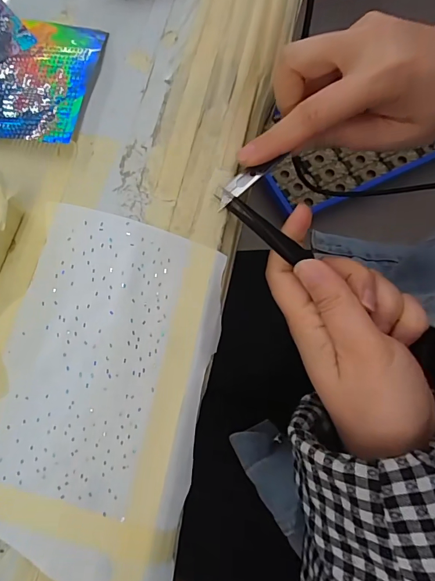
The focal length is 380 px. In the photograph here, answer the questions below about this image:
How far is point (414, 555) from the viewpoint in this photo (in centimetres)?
18.4

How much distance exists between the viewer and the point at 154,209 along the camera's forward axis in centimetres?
22.7

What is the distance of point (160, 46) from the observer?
0.255m

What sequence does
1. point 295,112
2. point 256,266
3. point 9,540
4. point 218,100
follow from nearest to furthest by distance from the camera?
point 9,540, point 295,112, point 218,100, point 256,266

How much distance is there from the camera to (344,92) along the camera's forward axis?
20.5 centimetres

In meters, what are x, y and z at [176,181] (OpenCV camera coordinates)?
(-0.029, -0.068, 0.232)

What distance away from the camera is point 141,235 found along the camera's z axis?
22.1 centimetres

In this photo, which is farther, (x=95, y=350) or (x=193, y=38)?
(x=193, y=38)

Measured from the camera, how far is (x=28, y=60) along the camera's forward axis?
0.752ft

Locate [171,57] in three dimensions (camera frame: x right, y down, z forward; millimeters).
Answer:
(-35, -161, 253)

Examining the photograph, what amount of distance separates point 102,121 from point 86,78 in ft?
0.093

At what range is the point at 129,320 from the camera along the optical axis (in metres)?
0.209

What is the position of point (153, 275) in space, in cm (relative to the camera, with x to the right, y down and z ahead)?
(-4.0, -1.0, 21.6)

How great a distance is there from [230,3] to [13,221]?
8.47 inches

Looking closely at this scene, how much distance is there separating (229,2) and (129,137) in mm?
126

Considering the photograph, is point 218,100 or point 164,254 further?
point 218,100

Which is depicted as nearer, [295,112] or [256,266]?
[295,112]

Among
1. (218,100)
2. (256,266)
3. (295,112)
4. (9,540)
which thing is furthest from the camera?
(256,266)

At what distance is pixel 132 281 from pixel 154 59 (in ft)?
0.525

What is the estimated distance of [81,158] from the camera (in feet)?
0.744

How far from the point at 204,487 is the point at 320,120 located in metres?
0.294

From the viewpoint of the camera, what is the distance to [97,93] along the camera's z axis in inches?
9.49

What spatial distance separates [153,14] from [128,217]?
162 mm
